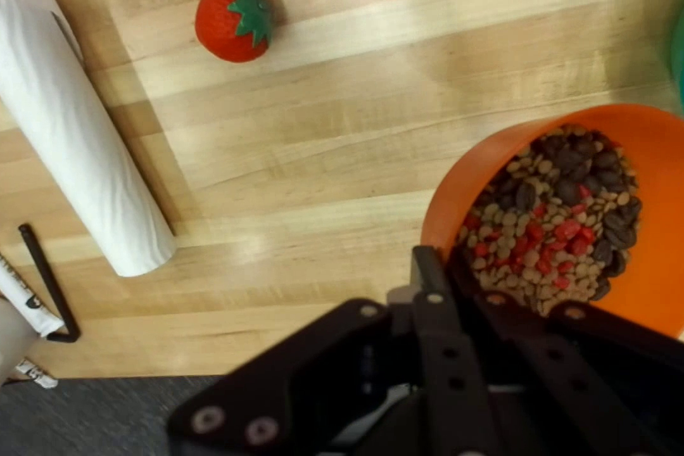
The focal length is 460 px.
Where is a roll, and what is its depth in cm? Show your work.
Location: (64, 133)
Opposite edges: (34, 150), (103, 105)
Size in the image = √((103 - 34)² + (150 - 105)²) = 82 px
Physical size ≈ 5.4 cm
Depth = focal length × physical size / size in the image = 460 × 5.4 / 82 = 30.3 cm
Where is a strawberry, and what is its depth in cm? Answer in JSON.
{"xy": [229, 28], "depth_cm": 25.8}
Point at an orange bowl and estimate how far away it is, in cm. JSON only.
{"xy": [679, 221], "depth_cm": 19.5}
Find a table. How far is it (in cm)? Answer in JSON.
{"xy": [304, 158], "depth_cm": 34.6}
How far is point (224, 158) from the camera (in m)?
0.36
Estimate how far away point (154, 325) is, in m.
0.48
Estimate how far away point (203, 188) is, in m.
0.38
